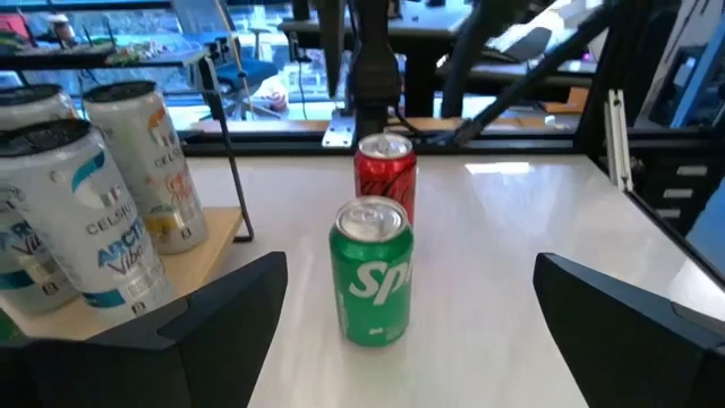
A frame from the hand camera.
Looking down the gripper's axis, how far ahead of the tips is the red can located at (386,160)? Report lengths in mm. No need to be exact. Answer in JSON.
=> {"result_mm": 254}
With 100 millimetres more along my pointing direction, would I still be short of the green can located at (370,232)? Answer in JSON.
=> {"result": true}
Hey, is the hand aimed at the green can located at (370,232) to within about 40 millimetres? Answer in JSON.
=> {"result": false}
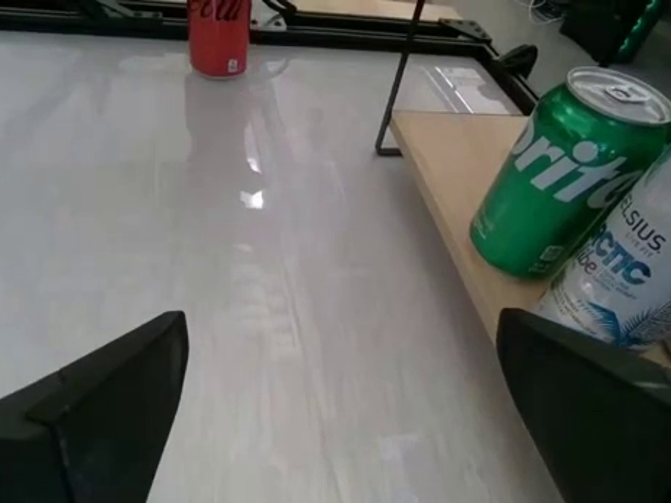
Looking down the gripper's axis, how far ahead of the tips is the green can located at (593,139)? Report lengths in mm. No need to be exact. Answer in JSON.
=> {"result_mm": 148}
